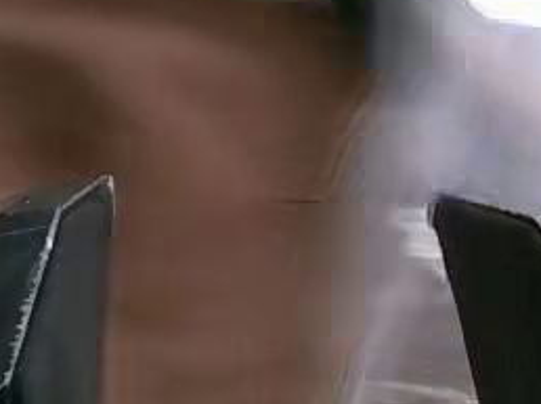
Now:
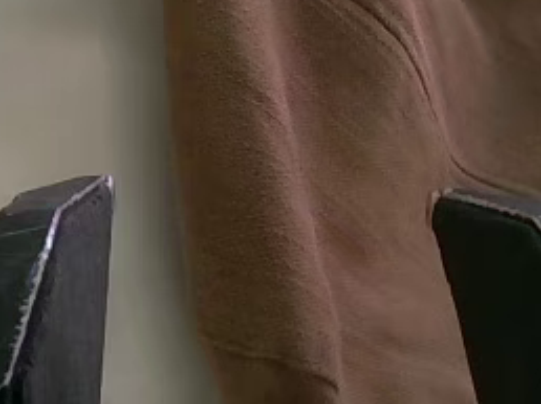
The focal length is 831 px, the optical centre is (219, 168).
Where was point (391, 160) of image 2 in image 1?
hidden
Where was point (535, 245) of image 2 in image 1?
on the gripper
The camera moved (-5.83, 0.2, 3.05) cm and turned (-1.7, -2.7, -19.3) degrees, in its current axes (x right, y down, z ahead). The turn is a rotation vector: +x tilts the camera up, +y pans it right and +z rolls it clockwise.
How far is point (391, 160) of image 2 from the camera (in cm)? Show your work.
Match in image 1: hidden, so can't triangulate
Depth: about 17.4 cm
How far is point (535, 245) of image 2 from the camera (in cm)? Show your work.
Match in image 1: it moves with the camera, so can't triangulate
Depth: about 7.8 cm
